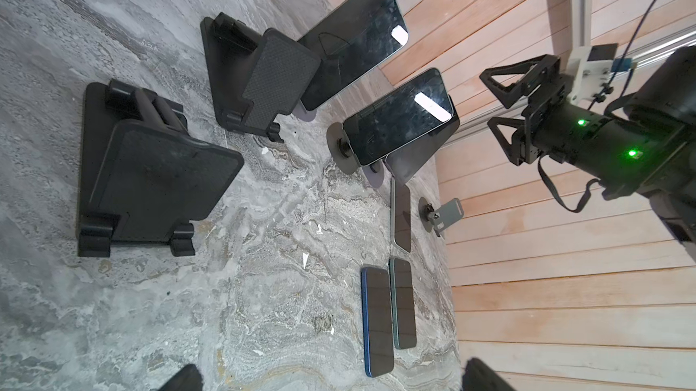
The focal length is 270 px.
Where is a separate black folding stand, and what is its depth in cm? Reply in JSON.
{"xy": [157, 177], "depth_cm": 15.9}
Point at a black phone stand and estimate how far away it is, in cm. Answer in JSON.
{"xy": [262, 69], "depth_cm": 24.9}
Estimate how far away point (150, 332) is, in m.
0.203
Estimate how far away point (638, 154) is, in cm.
28.1
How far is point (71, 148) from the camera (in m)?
0.189
